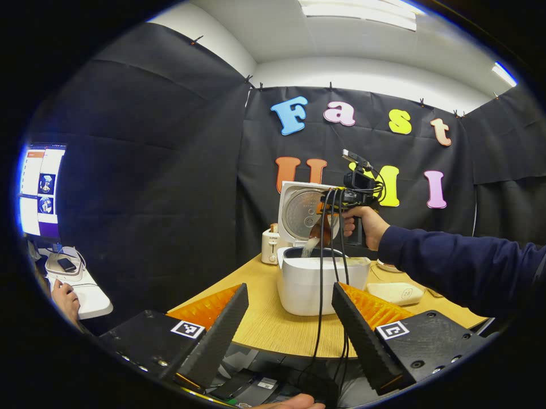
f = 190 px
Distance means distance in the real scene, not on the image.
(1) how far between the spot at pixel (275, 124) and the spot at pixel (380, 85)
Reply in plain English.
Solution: Roughly 962 millimeters.
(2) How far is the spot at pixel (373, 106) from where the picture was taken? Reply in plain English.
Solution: It's about 968 millimeters away.
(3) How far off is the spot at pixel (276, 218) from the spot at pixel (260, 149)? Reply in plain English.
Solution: It comes to 515 millimeters.
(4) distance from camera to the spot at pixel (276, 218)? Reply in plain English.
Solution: I'd estimate 1079 millimeters.
